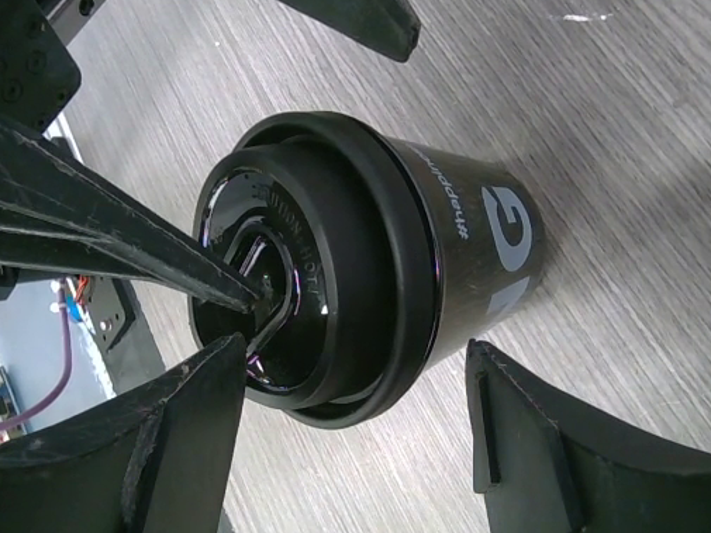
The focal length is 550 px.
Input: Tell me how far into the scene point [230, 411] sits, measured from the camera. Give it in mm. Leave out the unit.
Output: 133
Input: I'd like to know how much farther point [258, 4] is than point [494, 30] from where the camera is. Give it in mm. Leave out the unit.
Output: 95
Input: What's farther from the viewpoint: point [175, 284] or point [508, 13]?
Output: point [508, 13]
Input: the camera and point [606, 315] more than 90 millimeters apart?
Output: Yes
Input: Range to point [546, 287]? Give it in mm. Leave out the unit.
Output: 210
